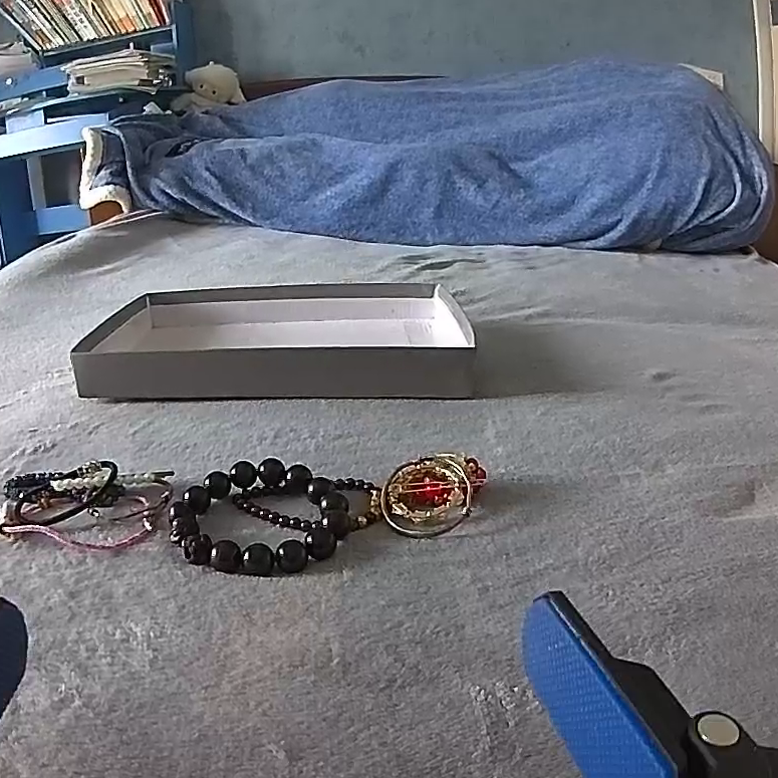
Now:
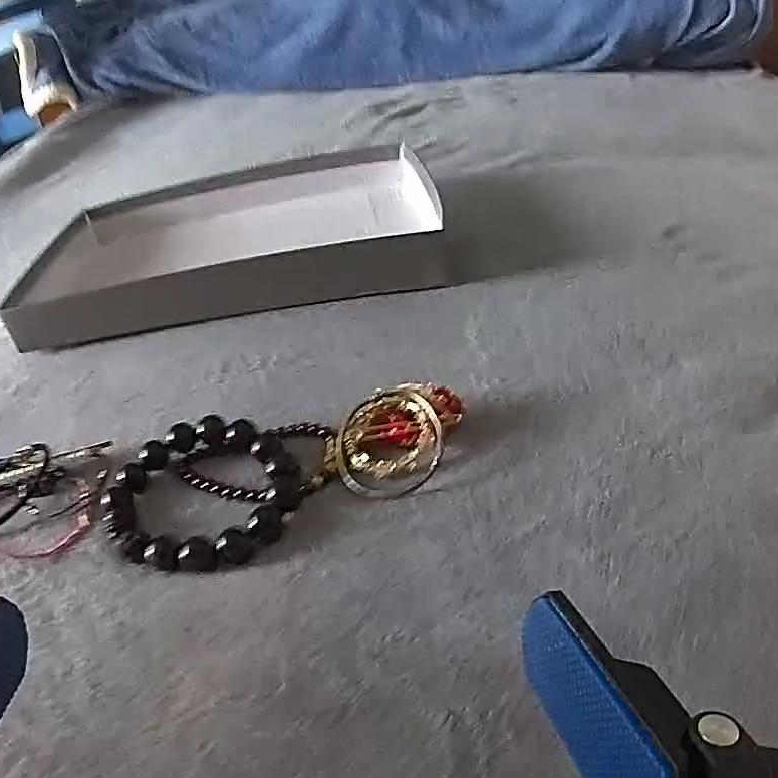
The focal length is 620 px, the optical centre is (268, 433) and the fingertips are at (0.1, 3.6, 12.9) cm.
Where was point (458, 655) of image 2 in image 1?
[486, 647]
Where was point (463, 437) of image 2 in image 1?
[485, 501]
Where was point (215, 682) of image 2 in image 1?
[272, 655]
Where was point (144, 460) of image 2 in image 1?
[207, 486]
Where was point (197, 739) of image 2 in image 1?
[254, 698]
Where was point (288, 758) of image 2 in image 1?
[340, 716]
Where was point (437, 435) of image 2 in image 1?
[466, 493]
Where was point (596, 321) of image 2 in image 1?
[595, 433]
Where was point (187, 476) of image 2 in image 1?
[245, 505]
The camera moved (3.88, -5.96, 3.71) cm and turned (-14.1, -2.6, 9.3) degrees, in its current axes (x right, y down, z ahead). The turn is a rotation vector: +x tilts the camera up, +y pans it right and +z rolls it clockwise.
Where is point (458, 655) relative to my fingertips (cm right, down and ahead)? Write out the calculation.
Same point in image 1: (486, 647)
Lens distortion: large, but it mostly cancels out here
With the camera's turn undone = (486, 647) rotated by (14.1, 2.6, -9.3) degrees = (526, 451)
Disparity in y = 451 - 655 = -204 px
Pixels from centre = 451 - 433 = 18 px
Depth = (focal length * move down - pixels from centre * move ahead) / disparity = (620 * (-5.96) - 18 * 3.71) / (-204) = (-3695.2 - 66.78) / (-204) = -3761.98 / (-204) = 18.4 cm
Right of the camera: about 6.2 cm
Down from the camera: about 7.2 cm
Offset = (right, down, depth) - fingertips = (6.2, 7.2, 18.4) - (0.1, 3.6, 12.9) = (6.1, 3.6, 5.5) cm
Is that point where the fingertips would close? no
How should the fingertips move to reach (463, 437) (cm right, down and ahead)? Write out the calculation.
Same point in image 1: (485, 501)
Lens distortion: small
With the camera's turn undone = (485, 501) rotated by (14.1, 2.6, -9.3) degrees = (515, 309)
Disparity in y = 309 - 437 = -128 px
Pixels from centre = 309 - 433 = -124 px
Depth = (focal length * move down - pixels from centre * move ahead) / disparity = (620 * (-5.96) - (-124) * 3.71) / (-128) = (-3695.2 - (-460.04)) / (-128) = -3235.16 / (-128) = 25.3 cm
Right of the camera: about 8.3 cm
Down from the camera: about 0.1 cm
Offset = (right, down, depth) - fingertips = (8.3, 0.1, 25.3) - (0.1, 3.6, 12.9) = (8.2, -3.5, 12.4) cm
Is that point where the fingertips would close? no
